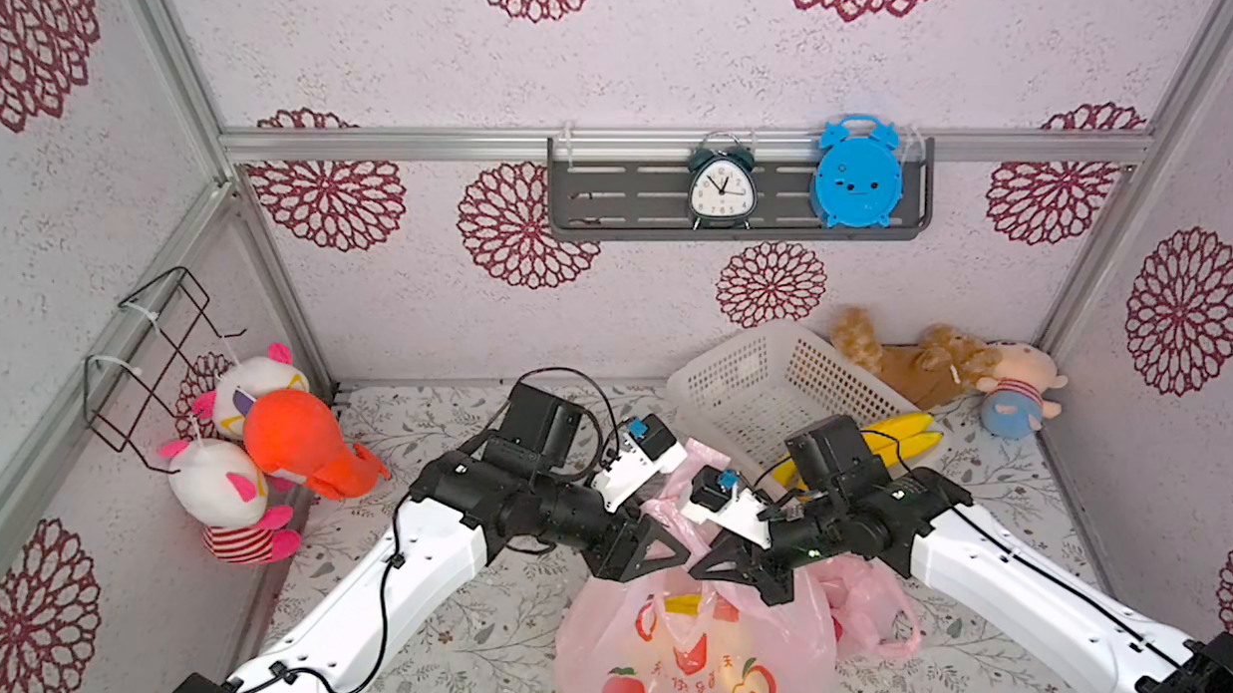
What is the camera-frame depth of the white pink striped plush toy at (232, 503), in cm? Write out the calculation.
Physical size ≈ 18.3 cm
Edge pixels: (194, 442), (270, 564)
Apparent size = √((270 - 194)² + (564 - 442)²) = 144 px
Focal length ≈ 740 px
Depth = focal length × physical size / apparent size = 740 × 18.3 / 144 = 94.0 cm
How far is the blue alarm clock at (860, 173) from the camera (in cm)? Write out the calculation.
Physical size ≈ 10.7 cm
Edge pixels: (816, 173), (903, 173)
Apparent size = 903 - 816 = 87 px
Depth = focal length × physical size / apparent size = 740 × 10.7 / 87 = 91.0 cm
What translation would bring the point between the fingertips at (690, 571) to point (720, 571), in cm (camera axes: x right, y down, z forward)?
3.0, -0.2, -1.1
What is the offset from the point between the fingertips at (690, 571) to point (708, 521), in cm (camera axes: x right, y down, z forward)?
1.2, -5.9, -8.2
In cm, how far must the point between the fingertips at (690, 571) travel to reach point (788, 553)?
12.1
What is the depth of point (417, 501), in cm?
54.7
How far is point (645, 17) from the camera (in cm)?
84.7
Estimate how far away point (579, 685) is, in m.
0.81
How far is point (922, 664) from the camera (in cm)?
93.2
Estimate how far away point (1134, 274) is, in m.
1.02
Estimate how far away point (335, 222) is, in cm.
104.6
